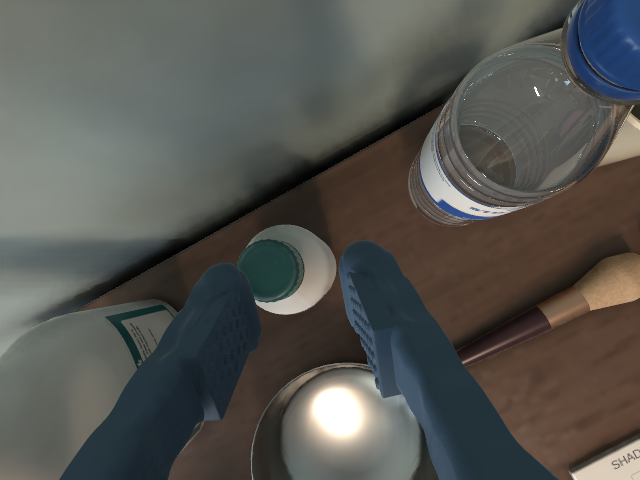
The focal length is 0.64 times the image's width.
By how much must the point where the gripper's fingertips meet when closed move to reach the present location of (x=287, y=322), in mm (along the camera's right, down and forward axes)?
(-17, 44, 174)

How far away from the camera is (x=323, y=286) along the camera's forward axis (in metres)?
0.215

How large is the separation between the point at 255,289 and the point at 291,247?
0.024 metres

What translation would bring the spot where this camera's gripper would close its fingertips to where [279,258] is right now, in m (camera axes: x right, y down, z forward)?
(-0.010, -0.010, 0.039)

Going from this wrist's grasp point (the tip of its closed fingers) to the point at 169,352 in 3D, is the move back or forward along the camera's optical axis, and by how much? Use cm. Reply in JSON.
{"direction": "back", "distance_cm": 3.3}

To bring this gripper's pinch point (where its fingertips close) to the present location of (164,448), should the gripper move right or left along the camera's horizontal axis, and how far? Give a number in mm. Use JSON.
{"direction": "left", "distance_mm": 27}

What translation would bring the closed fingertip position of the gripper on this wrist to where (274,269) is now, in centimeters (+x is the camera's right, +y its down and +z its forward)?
(-1.2, -0.5, 3.9)

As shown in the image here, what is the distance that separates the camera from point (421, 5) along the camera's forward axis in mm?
183

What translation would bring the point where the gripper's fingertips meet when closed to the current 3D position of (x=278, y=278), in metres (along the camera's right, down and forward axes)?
(-0.011, -0.001, 0.039)

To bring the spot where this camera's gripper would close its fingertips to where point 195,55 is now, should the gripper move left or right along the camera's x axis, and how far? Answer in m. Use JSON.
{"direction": "left", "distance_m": 0.034}

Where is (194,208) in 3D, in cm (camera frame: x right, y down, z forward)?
(-8.5, -2.1, 28.4)

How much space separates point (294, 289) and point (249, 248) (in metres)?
0.026

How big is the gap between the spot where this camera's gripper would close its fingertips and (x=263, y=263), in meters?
0.044

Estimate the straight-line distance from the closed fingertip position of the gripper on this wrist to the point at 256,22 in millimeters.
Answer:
89

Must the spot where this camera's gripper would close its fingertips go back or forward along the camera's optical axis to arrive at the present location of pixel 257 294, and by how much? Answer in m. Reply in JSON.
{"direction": "forward", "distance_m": 0.039}

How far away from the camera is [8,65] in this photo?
104mm

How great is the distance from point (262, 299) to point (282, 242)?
0.082ft

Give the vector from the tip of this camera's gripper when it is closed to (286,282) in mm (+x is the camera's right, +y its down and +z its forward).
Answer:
(-7, 0, 38)

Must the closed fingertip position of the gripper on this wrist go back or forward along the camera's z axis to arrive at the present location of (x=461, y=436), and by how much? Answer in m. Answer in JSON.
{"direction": "back", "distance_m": 0.067}

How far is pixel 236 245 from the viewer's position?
314 mm
